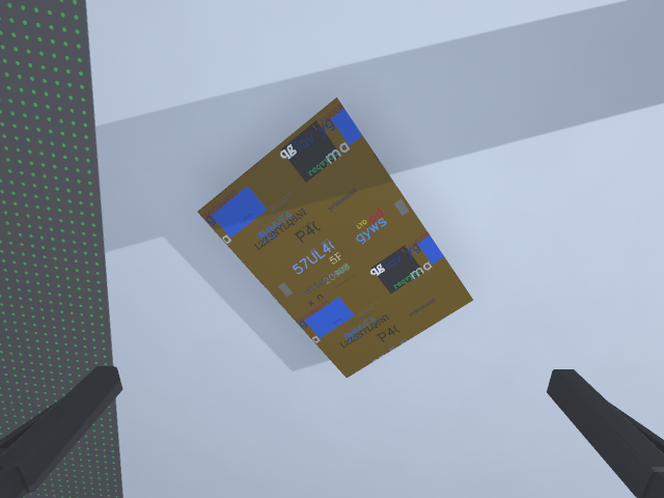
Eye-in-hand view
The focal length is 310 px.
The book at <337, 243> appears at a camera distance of 8.8 inches.
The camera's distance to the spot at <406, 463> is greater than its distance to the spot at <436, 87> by 4.4 inches.
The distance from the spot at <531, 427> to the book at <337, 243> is 11.4 inches.
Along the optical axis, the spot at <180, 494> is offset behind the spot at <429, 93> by 4.8 inches.
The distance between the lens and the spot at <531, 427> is 12.5 inches.
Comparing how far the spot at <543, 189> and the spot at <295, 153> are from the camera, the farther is the spot at <543, 189>.
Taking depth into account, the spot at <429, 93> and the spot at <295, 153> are 4.2 inches apart.
